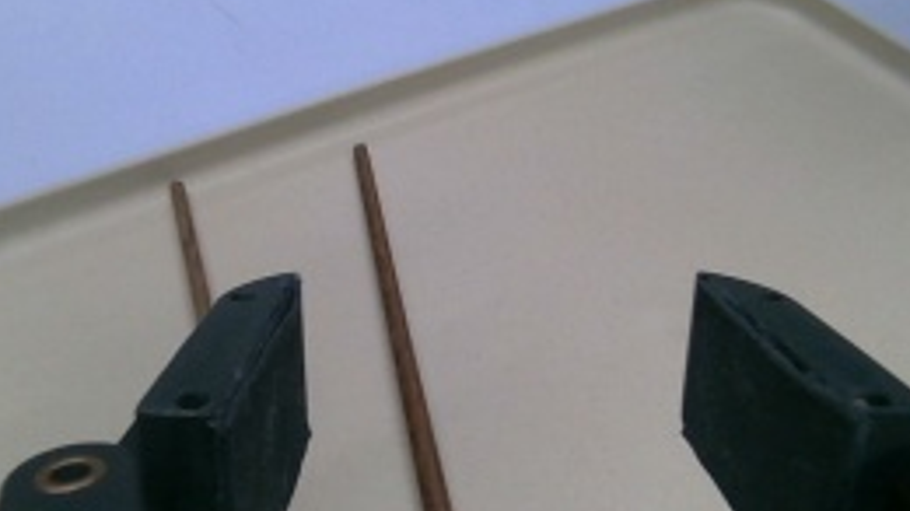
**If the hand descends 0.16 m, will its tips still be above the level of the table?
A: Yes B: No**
B

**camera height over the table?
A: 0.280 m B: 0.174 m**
B

